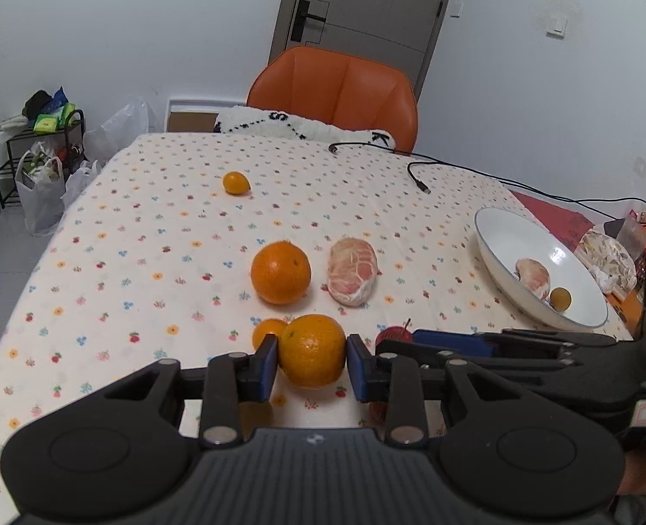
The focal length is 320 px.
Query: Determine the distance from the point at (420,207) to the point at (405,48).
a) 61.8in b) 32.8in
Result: a) 61.8in
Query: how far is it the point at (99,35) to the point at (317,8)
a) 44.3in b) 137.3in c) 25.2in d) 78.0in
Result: a) 44.3in
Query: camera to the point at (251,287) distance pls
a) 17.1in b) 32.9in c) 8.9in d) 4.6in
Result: c) 8.9in
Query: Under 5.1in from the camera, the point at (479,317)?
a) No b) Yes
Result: a) No
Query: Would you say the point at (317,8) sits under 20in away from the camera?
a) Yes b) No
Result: b) No
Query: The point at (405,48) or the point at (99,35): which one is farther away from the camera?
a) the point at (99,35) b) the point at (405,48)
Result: b) the point at (405,48)
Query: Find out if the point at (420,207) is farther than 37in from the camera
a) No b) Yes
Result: a) No
